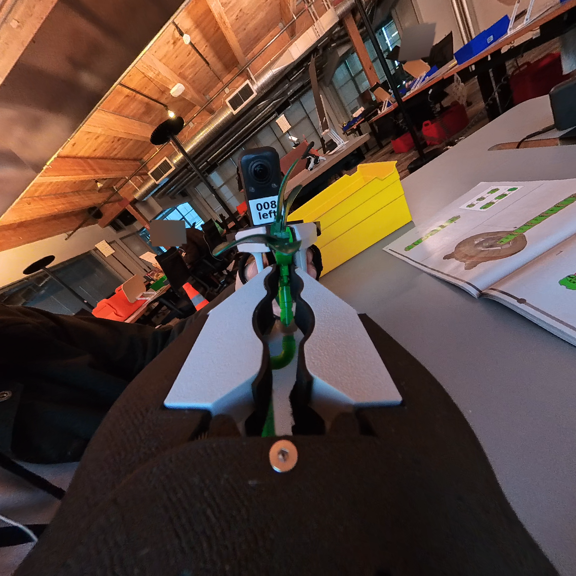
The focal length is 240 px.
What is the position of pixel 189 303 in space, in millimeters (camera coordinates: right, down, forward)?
(-1011, 155, 2479)

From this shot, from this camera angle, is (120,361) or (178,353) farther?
(120,361)

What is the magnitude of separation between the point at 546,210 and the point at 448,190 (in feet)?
0.646

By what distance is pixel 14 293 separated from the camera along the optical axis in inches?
173.91

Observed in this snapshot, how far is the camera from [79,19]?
2.204 m

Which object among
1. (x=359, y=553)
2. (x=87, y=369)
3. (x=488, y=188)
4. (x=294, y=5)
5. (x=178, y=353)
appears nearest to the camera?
(x=359, y=553)

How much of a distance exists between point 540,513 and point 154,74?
5396 millimetres

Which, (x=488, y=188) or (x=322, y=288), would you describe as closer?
(x=322, y=288)

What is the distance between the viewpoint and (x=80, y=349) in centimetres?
35.3

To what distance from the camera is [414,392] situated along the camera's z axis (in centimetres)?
6.7

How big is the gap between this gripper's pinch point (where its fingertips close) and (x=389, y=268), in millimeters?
241

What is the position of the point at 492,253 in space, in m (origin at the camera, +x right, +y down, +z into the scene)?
(0.207, -0.035, 0.245)

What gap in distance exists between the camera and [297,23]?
4.982m

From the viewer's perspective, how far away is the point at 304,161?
2391mm

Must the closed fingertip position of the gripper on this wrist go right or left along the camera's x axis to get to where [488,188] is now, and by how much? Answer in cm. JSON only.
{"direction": "right", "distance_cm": 29.1}

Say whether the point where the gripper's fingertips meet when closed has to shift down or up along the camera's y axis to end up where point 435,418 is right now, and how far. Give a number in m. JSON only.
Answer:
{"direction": "down", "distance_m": 0.046}

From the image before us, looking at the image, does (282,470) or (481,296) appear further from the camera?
(481,296)

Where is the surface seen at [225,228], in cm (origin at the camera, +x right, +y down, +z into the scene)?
(-116.7, -111.2, 448.8)

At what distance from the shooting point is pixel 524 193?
0.964 feet

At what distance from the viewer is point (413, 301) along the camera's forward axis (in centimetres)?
26.7

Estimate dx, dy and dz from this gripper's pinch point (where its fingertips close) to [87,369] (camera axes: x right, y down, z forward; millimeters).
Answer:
(-269, 123, 173)

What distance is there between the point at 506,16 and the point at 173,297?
3803 mm

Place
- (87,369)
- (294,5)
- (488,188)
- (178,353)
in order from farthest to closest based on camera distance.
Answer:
(294,5) → (488,188) → (87,369) → (178,353)

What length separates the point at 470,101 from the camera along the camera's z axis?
3.715m

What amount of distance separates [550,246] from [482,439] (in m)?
0.185

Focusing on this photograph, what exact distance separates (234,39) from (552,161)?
571.4cm

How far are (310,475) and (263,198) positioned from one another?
272 millimetres
